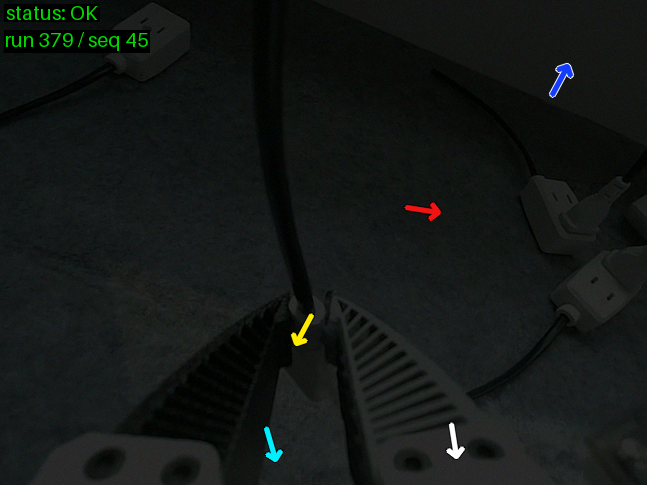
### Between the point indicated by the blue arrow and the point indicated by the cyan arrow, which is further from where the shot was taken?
The point indicated by the blue arrow.

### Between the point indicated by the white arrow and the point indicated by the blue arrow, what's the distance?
38.6 cm.

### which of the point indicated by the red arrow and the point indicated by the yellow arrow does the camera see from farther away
The point indicated by the red arrow.

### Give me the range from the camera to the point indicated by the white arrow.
6.9 cm.

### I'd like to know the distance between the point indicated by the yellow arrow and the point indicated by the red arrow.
18.5 cm.

